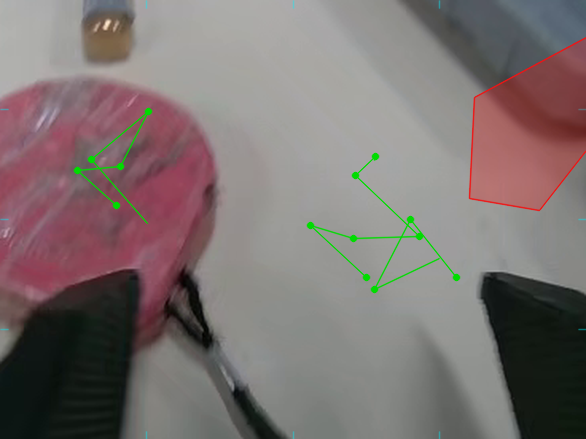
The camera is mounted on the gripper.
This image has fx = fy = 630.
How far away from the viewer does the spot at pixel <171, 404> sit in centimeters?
Somewhere near 11 cm.
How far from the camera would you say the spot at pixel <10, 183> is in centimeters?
Estimated at 12 cm.
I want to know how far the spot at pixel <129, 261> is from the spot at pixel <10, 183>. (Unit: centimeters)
3 cm or so.
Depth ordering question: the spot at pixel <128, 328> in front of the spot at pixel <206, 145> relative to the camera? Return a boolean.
true
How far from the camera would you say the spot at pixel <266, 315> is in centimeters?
12 cm or so.
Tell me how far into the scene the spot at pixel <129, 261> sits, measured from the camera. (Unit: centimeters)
I'd estimate 11 cm.
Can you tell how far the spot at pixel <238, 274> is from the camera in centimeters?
The spot at pixel <238, 274> sits about 13 cm away.
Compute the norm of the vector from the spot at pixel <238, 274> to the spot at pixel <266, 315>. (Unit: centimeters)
About 1 cm apart.
